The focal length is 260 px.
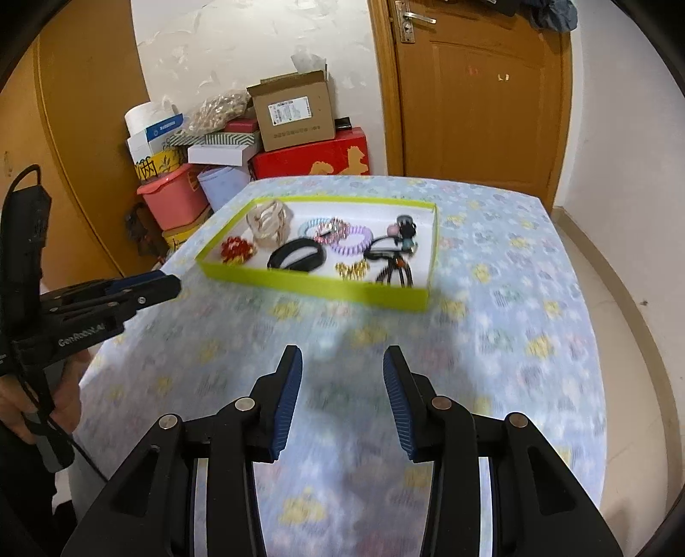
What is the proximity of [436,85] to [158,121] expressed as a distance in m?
1.029

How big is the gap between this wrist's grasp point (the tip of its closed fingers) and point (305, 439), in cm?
9.1

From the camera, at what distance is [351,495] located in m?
0.137

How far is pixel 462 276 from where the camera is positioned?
0.260m

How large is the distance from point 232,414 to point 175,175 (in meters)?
0.928

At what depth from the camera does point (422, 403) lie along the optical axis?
3.06 inches

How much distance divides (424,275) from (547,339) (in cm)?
14.7

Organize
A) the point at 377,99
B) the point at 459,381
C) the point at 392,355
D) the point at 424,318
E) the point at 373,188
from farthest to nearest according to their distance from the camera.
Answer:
the point at 377,99, the point at 373,188, the point at 424,318, the point at 459,381, the point at 392,355

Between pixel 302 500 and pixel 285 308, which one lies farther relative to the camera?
pixel 285 308

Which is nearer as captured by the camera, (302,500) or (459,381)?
(302,500)

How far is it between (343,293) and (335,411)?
4.33 inches

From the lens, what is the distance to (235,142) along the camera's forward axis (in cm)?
70.5

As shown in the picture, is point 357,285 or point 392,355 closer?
point 392,355

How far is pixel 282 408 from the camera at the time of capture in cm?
8.1

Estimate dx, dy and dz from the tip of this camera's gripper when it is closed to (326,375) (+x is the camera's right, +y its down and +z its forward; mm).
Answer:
(-13, 35, 77)

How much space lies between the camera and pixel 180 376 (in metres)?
0.219

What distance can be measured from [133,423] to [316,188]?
17.84 inches

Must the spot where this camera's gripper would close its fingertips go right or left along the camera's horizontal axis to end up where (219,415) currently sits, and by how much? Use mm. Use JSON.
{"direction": "left", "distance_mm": 38}

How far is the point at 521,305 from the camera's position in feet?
0.724

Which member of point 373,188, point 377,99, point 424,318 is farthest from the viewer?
point 377,99

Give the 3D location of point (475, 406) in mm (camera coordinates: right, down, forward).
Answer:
(102, 90, 167)

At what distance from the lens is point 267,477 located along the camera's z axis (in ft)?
0.493

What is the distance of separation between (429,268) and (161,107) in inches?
42.47

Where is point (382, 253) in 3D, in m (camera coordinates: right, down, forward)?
(0.044, -0.037, 0.283)

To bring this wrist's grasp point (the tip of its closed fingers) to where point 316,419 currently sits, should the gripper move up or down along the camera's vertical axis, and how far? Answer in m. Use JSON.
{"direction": "down", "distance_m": 0.063}

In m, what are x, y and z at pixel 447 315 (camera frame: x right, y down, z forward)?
(0.098, 0.026, 0.230)

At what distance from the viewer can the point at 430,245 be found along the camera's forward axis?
0.982 feet
